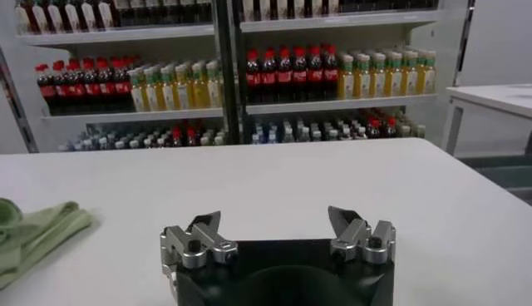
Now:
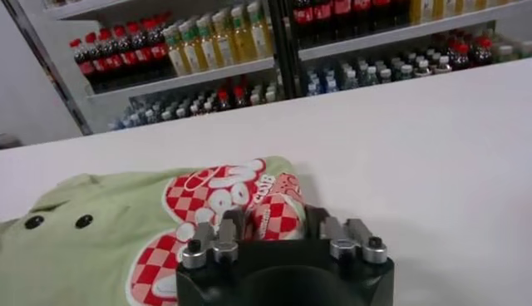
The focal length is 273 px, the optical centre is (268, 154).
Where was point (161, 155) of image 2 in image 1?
[96, 175]
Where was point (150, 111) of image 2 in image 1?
[104, 139]
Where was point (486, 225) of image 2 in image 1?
[269, 228]
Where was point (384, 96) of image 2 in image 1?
[271, 152]
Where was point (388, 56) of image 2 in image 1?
[323, 120]
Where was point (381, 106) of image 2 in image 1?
[265, 158]
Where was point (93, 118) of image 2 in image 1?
[43, 138]
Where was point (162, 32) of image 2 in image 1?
[128, 72]
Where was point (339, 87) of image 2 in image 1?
[279, 140]
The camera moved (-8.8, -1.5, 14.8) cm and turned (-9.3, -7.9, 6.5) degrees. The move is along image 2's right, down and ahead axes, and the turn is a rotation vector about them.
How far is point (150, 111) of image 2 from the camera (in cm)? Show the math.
In image 1: (104, 139)
Lens distortion: small
Without the rotation = (104, 139) rotated by (9.3, 7.9, -6.5) degrees = (146, 112)
Parallax in x = 146 − 150 = -4 px, too small to triangulate
Depth by eye ≈ 128.4 cm
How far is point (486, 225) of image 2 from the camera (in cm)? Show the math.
In image 1: (269, 228)
Lens distortion: small
Without the rotation = (269, 228) rotated by (9.3, 7.9, -6.5) degrees = (312, 180)
Parallax in x = 312 − 486 = -174 px
Pixels from centre = 312 − 268 = 44 px
Depth = (focal length × move right − pixels from centre × move ahead) ÷ parallax = (273 × (-8.8) − 44 × 14.8) ÷ (-174) = (-2402.4 − 651.2) ÷ (-174) = -3053.6 ÷ (-174) = 17.5 cm
